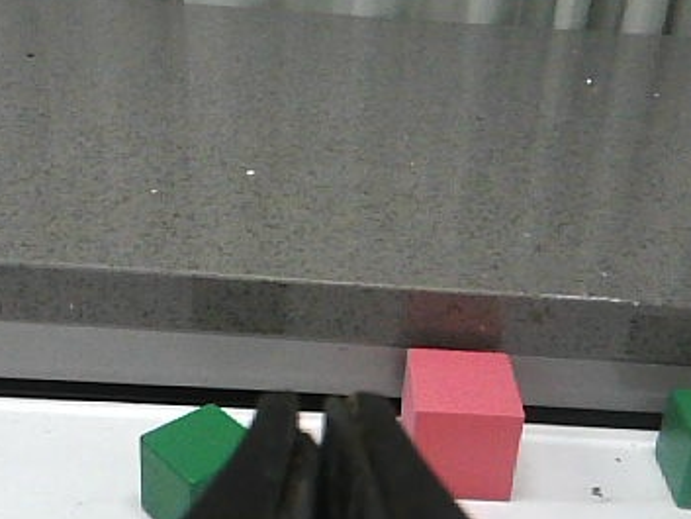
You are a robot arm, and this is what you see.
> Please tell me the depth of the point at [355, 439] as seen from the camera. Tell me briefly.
Its depth is about 4.1 inches.
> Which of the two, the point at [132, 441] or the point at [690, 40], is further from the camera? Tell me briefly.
It would be the point at [690, 40].
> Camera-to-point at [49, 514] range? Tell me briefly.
20.4 inches from the camera.
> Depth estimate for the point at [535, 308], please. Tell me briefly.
Close to 22.6 inches.
